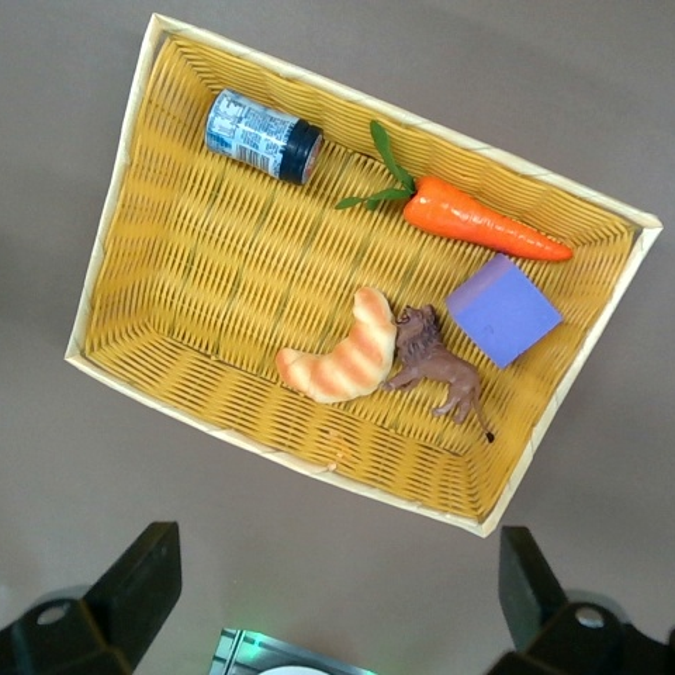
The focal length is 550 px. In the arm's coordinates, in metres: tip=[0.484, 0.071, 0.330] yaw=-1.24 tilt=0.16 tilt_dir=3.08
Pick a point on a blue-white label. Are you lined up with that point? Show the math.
Blue-white label: at (245, 130)
Spot straight below the gripper: (386, 318)
Error right in the image ≈ -0.103 m
Error up in the image ≈ 0.147 m
Image right, in the arm's axes = (cos(yaw), sin(yaw)) = (cos(-1.24), sin(-1.24)) = (0.325, -0.946)
Image up, in the arm's axes = (-sin(yaw), cos(yaw)) = (0.946, 0.325)
Move = error right × image right + error up × image up = -0.103 × (0.325, -0.946) + 0.147 × (0.946, 0.325) = (0.106, 0.145) m
Goal = tip + move = (0.484, 0.071) + (0.106, 0.145) = (0.590, 0.216) m
Length of the move = √(0.106² + 0.145²) = 0.180 m
Lined up (within 0.02 m)? 0.180 ≥ 0.02, so no
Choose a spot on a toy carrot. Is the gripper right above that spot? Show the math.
Toy carrot: at (439, 207)
Spot straight below the gripper: (386, 318)
Error right in the image ≈ 0.041 m
Error up in the image ≈ 0.089 m
Image right, in the arm's axes = (cos(yaw), sin(yaw)) = (cos(-1.24), sin(-1.24)) = (0.325, -0.946)
Image up, in the arm's axes = (-sin(yaw), cos(yaw)) = (0.946, 0.325)
Move = error right × image right + error up × image up = 0.041 × (0.325, -0.946) + 0.089 × (0.946, 0.325) = (0.098, -0.010) m
Goal = tip + move = (0.484, 0.071) + (0.098, -0.010) = (0.582, 0.061) m
Length of the move = √(0.098² + (-0.010)²) = 0.099 m
Lined up (within 0.02 m)? 0.099 ≥ 0.02, so no
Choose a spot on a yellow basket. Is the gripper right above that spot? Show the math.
Yellow basket: at (224, 263)
Spot straight below the gripper: (386, 318)
Error right in the image ≈ -0.144 m
Error up in the image ≈ 0.042 m
Image right, in the arm's axes = (cos(yaw), sin(yaw)) = (cos(-1.24), sin(-1.24)) = (0.325, -0.946)
Image up, in the arm's axes = (-sin(yaw), cos(yaw)) = (0.946, 0.325)
Move = error right × image right + error up × image up = -0.144 × (0.325, -0.946) + 0.042 × (0.946, 0.325) = (-0.007, 0.150) m
Goal = tip + move = (0.484, 0.071) + (-0.007, 0.150) = (0.477, 0.221) m
Length of the move = √((-0.007)² + 0.150²) = 0.150 m
Lined up (within 0.02 m)? 0.150 ≥ 0.02, so no
